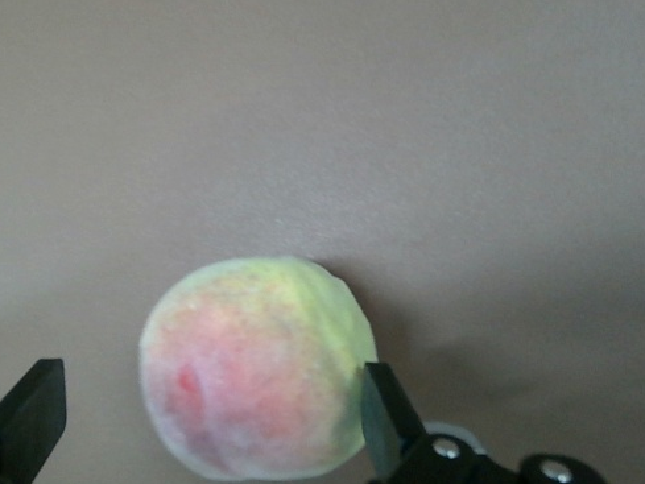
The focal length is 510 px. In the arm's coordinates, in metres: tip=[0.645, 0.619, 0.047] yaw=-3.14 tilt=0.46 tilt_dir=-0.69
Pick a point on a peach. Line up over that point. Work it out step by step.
Peach: at (257, 367)
Where the gripper would land: (219, 372)
Offset right in the picture ~ 0.018 m
Offset up in the picture ~ 0.005 m
Picture right, in the arm's axes = (cos(yaw), sin(yaw)) = (cos(-3.14), sin(-3.14)) = (-1.000, -0.002)
Picture up, in the arm's axes = (-sin(yaw), cos(yaw)) = (0.002, -1.000)
Move = offset right * picture right + offset up * picture up = 0.018 * (-1.000, -0.002) + 0.005 * (0.002, -1.000) = (-0.018, -0.005) m
Goal = tip + move = (0.645, 0.619) + (-0.018, -0.005) = (0.627, 0.614) m
Distance to move = sqrt((-0.018)**2 + (-0.005)**2) = 0.019 m
Lined up already (within 0.02 m)? 0.019 < 0.02, so yes
